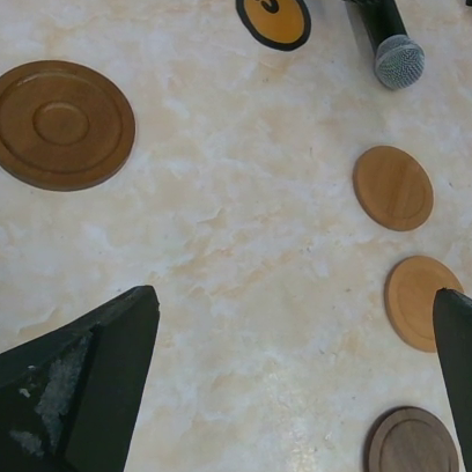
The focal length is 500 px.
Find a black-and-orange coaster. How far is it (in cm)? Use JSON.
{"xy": [271, 8], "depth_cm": 51.8}
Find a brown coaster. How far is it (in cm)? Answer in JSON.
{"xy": [57, 115], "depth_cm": 38.8}
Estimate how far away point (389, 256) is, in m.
0.472
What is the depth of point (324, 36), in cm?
53.5
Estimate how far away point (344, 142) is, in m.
0.497
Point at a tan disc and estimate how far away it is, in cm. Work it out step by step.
Location: (393, 190)
Endpoints: (360, 156), (425, 220)
Size in pixels = sqrt((425 - 360)^2 + (220 - 156)^2) = 91 px
Real size ≈ 9.1 cm
Depth = focal length * real size / size in pixels = 500 * 9.1 / 91 = 50.0 cm
